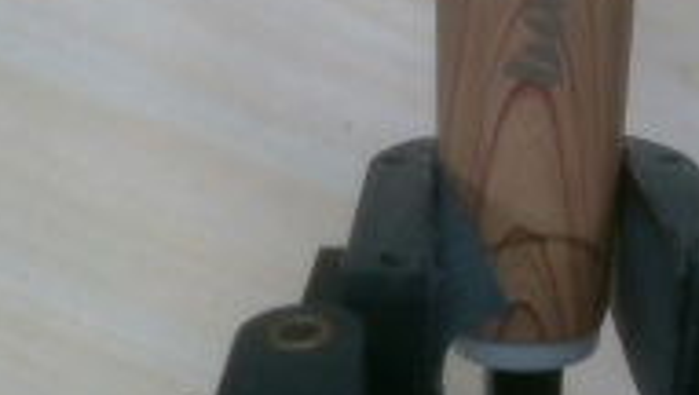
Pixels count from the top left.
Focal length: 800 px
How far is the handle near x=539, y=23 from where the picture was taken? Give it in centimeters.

8.4

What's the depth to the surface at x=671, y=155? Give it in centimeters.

9.4

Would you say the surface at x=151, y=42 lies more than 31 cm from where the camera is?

no

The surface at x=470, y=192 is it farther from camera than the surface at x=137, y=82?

no

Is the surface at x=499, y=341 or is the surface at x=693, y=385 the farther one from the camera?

surface at x=499, y=341

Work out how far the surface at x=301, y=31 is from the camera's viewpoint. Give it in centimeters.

21.4

